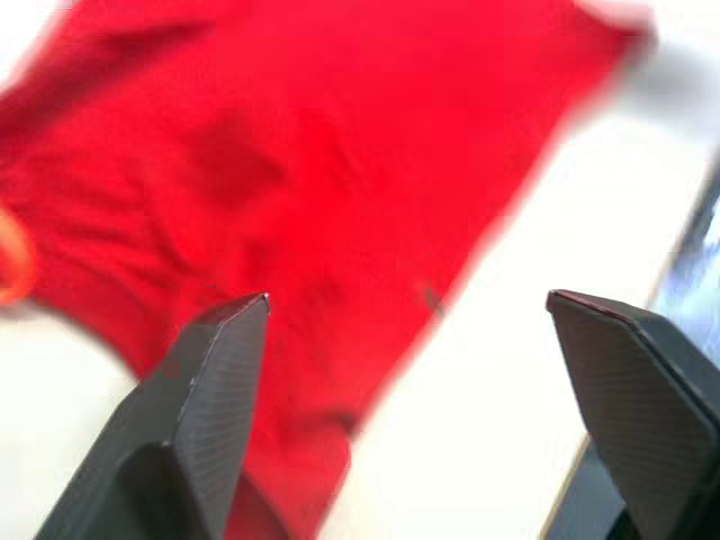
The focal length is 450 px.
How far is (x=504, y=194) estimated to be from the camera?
224 millimetres

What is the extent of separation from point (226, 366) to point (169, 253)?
0.13m

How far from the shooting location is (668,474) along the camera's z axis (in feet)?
0.20

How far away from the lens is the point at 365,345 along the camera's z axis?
184mm

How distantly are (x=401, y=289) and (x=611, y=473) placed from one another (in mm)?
123

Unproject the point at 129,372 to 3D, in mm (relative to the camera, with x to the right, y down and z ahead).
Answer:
(-90, 41, 172)

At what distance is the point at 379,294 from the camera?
193mm

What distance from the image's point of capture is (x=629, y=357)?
71 millimetres

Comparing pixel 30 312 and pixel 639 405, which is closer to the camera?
pixel 639 405

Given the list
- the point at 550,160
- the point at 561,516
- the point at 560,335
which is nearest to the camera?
the point at 560,335

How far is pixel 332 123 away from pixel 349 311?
0.319 ft

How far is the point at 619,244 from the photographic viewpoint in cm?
22.4

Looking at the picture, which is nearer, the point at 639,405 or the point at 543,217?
the point at 639,405

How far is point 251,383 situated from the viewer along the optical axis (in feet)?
0.29

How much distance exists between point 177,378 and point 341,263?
134 millimetres

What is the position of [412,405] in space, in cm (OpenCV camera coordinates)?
(2.1, 5.6, 18.0)

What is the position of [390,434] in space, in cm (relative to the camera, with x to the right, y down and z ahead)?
(1.2, 6.5, 17.4)

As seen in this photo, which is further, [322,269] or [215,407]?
[322,269]

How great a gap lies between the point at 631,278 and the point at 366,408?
5.82 inches

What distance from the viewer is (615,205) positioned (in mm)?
231

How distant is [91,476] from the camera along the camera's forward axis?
56mm

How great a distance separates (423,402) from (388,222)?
82 millimetres

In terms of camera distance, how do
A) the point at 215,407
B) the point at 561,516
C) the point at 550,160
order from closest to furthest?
the point at 215,407 < the point at 561,516 < the point at 550,160
